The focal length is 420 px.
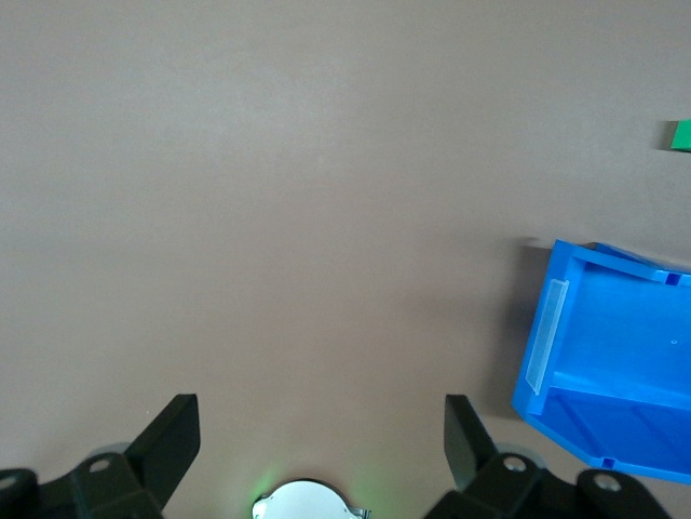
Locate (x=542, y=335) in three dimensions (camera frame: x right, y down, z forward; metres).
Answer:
(0.255, 0.094, 0.547)

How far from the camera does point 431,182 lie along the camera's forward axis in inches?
22.35

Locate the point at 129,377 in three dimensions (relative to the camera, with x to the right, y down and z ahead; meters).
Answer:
(-0.363, 0.188, 0.687)

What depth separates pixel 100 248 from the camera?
640 mm

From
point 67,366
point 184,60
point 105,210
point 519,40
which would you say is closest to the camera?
point 519,40

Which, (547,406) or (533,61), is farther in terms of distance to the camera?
(547,406)

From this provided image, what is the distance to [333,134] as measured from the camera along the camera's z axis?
1.859 feet

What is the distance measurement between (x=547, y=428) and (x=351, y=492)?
34.1 centimetres

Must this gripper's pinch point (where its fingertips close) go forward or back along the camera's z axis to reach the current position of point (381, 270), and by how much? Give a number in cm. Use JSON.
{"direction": "forward", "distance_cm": 43.8}

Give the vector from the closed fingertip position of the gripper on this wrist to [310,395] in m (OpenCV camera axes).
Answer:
(-0.050, 0.144, 0.495)

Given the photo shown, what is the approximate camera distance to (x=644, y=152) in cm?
53.2

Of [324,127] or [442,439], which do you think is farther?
[442,439]

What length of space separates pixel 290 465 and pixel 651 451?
1.684ft

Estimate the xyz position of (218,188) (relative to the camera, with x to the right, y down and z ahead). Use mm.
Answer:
(-186, -108, 600)

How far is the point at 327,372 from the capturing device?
647 millimetres

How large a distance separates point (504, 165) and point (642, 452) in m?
0.393

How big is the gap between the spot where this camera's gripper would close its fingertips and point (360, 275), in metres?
0.446

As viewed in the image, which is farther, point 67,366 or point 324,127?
point 67,366

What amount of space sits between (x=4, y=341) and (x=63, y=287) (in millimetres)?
155

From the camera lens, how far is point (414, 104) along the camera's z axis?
547 mm

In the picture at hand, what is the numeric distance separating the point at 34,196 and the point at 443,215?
61.3cm

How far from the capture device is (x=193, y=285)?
63.8cm

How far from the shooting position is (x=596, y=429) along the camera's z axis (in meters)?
0.539

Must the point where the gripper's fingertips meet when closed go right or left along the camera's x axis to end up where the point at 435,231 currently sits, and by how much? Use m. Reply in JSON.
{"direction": "right", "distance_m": 0.131}

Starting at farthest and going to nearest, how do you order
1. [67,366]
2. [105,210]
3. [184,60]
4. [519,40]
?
[67,366]
[105,210]
[184,60]
[519,40]

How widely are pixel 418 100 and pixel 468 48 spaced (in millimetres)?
86

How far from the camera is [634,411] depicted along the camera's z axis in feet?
1.927
